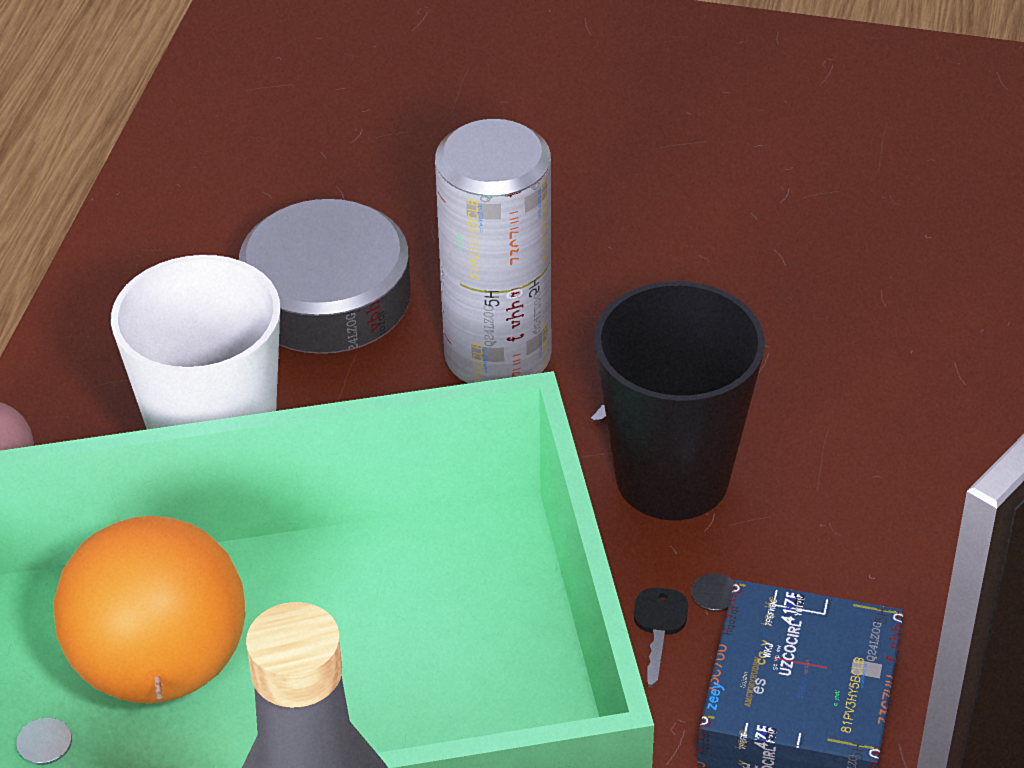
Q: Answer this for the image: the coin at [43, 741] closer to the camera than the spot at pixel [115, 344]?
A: Yes.
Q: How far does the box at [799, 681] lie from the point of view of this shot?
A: Approximately 1.019 m.
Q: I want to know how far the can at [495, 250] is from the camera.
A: Looks like 1.109 m.
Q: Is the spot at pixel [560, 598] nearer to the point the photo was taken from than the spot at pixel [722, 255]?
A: Yes.
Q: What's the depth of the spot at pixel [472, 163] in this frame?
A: Somewhere near 1.095 m.
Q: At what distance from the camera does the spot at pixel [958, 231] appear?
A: Somewhere near 1.258 m.
